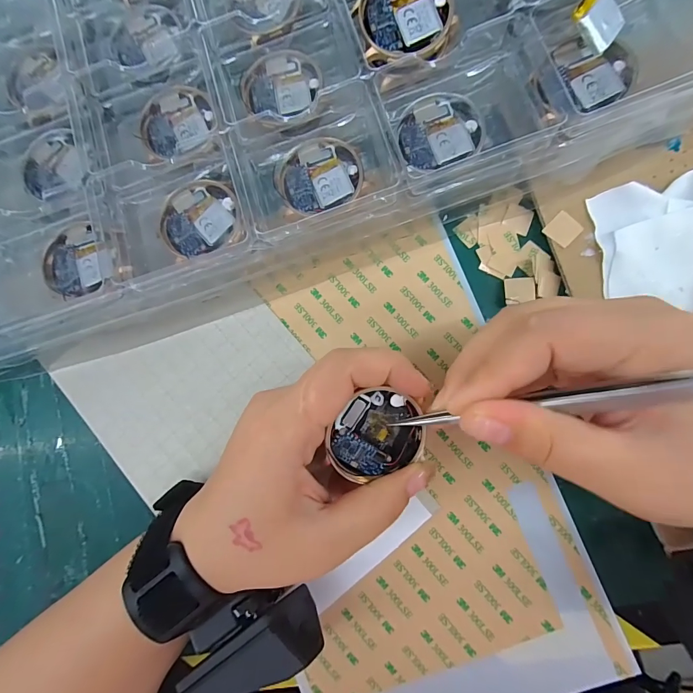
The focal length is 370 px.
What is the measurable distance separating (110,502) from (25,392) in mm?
88

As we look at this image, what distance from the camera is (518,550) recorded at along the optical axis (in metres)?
0.200

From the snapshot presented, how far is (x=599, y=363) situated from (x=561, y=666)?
180 mm

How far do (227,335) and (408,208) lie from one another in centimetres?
12.5

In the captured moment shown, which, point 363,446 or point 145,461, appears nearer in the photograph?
point 363,446

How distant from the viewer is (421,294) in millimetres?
214

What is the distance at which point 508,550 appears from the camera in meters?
0.200

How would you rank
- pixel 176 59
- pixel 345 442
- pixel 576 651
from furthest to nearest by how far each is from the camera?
1. pixel 176 59
2. pixel 576 651
3. pixel 345 442

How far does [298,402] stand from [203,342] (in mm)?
106

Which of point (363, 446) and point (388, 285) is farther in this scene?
point (388, 285)

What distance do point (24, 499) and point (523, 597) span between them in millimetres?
293

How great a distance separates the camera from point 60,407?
230 millimetres

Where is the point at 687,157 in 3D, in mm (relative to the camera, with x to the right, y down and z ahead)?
(178, -99, 195)

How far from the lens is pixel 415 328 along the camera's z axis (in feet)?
0.697

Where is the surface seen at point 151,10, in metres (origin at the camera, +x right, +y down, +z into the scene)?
(-0.116, -0.200, 0.222)

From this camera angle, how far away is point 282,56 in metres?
0.208

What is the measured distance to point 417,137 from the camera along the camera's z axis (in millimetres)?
193

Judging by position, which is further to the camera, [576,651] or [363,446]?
[576,651]

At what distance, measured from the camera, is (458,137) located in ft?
0.617

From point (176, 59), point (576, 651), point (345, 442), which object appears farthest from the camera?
point (176, 59)

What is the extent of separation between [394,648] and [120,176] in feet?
0.959

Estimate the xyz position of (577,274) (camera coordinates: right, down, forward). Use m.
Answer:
(0.122, -0.038, 0.197)

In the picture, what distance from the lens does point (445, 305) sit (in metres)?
0.213
